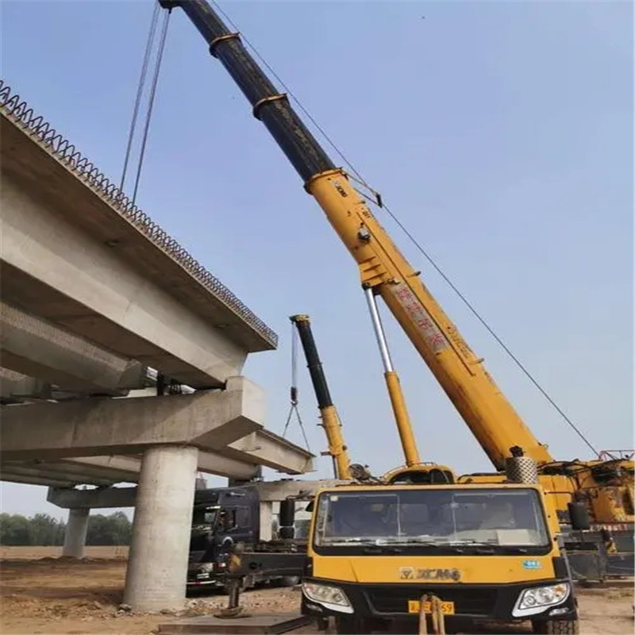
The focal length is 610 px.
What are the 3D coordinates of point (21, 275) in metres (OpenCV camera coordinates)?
(-4.54, -0.64, 9.32)

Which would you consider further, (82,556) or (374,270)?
(82,556)

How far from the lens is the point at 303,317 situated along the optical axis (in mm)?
28469

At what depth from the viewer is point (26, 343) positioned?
12461 millimetres

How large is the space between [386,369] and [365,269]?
2.56 metres

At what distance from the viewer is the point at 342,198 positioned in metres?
15.6

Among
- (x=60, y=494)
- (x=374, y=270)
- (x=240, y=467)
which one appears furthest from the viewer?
(x=60, y=494)

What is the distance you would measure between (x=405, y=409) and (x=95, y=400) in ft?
25.0

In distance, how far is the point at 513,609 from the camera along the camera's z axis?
6168mm

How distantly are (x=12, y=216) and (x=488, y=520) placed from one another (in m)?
7.88

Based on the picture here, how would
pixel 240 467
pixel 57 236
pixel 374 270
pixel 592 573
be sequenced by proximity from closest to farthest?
pixel 592 573 < pixel 57 236 < pixel 374 270 < pixel 240 467

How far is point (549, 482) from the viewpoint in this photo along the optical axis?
12.8m

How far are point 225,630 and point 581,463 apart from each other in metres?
8.47

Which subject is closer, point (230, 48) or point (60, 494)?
point (230, 48)

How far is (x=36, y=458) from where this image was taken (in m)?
16.3

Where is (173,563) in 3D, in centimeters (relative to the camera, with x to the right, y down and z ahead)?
(-311, 532, 1316)

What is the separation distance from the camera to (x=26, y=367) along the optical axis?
42.5ft

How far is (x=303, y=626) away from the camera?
9406 mm

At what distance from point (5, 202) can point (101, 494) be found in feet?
114

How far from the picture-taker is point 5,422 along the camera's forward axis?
15562mm

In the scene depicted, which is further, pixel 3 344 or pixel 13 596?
pixel 13 596

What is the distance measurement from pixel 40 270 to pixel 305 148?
28.4 ft

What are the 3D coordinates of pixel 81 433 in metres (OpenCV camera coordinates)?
(-5.79, 2.85, 14.93)
